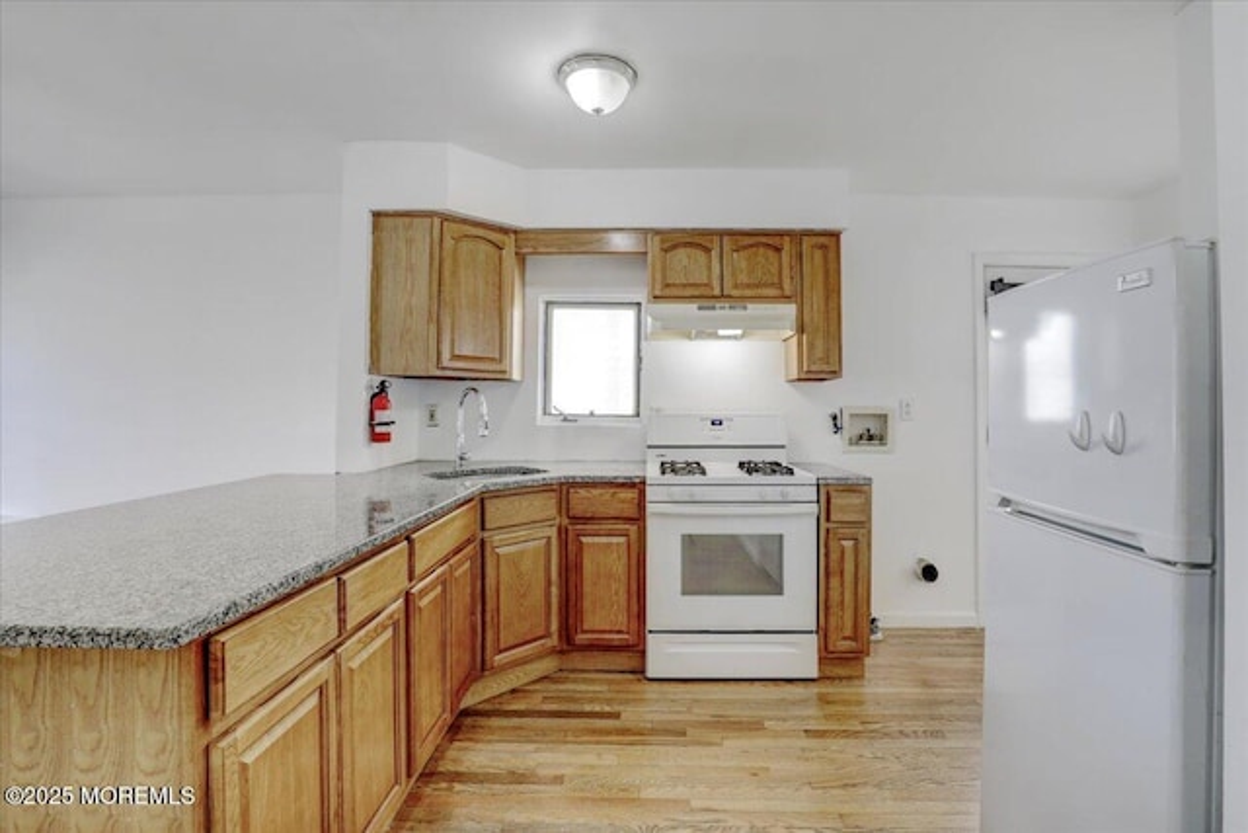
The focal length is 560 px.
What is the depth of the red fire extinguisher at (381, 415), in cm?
257.2
